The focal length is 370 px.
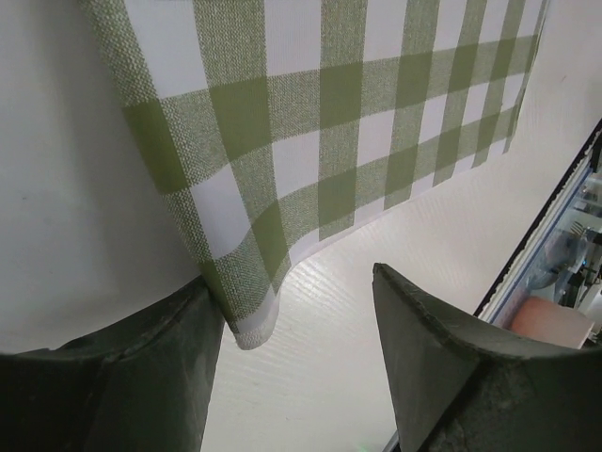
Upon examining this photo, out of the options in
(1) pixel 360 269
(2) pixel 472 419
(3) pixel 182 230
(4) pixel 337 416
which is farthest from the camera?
(4) pixel 337 416

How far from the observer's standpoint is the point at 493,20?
0.675 ft

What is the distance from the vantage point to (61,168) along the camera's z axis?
99 mm

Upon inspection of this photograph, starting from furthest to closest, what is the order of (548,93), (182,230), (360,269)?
(548,93), (360,269), (182,230)

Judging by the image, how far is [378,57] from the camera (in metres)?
0.158

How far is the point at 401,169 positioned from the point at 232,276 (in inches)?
4.65

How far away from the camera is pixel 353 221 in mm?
194

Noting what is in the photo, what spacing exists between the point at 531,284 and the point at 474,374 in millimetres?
620

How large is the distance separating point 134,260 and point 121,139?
0.041 meters

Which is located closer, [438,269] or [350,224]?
[350,224]

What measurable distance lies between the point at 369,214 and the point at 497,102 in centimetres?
13.5

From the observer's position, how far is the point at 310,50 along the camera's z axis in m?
0.134

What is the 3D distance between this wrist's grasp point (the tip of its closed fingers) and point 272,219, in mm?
24

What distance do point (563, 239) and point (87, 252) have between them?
702 millimetres

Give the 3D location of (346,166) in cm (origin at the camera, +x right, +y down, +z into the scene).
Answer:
(2.0, -2.8, 17.2)

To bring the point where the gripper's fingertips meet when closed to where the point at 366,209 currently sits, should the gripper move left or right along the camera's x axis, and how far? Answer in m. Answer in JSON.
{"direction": "right", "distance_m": 0.036}

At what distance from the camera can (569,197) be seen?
20.55 inches

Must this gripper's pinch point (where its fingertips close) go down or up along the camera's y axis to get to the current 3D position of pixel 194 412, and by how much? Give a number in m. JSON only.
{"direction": "down", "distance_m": 0.035}

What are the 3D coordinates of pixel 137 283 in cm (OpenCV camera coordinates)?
(-5.8, 2.0, 12.8)

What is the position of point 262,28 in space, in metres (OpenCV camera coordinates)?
(-0.013, -0.064, 0.118)

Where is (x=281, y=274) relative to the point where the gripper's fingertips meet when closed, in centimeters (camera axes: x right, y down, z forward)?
(-0.8, 0.3, 1.6)

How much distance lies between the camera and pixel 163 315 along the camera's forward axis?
9.1cm

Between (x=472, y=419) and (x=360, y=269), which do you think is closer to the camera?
(x=472, y=419)

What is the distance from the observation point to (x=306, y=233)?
17.2cm

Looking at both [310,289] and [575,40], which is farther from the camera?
[575,40]

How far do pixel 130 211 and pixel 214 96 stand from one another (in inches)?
1.77

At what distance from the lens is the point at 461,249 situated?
0.323 metres
